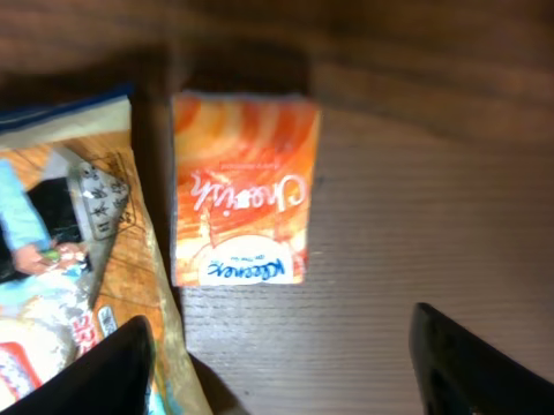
How far is the packet near x=245, y=136 from where the fingertips are? Give it in centimetres. A rough figure will do. Digits only.
7
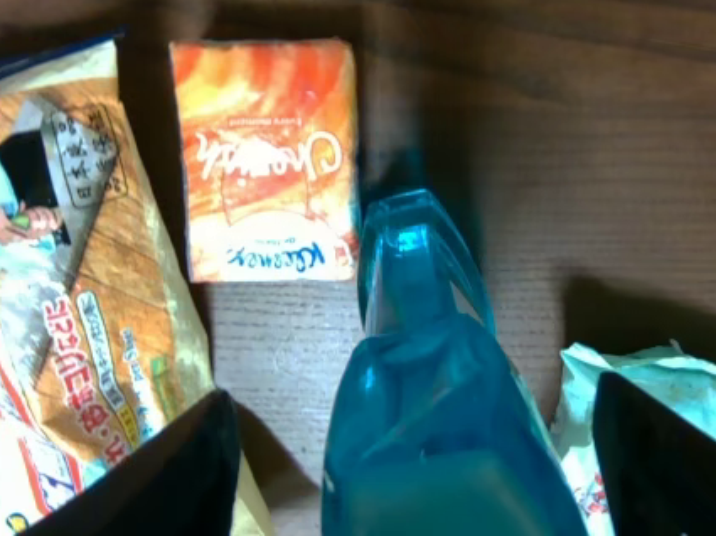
How far is the orange packet near x=265, y=91 from where the fingertips are? Give it in centimetres. A rough figure will do. Digits only.
10
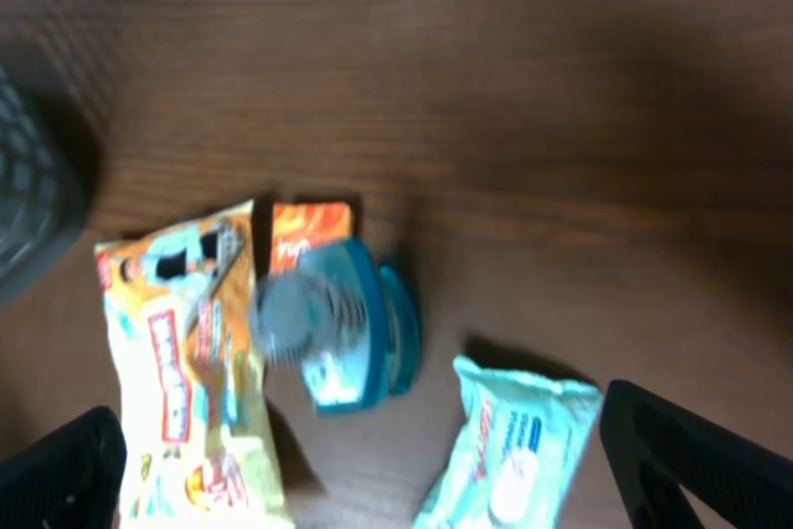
How far is the pale blue packet near x=502, y=485 from where the fingertips are? Give it in centimetres. A rough figure will do. Digits only.
19
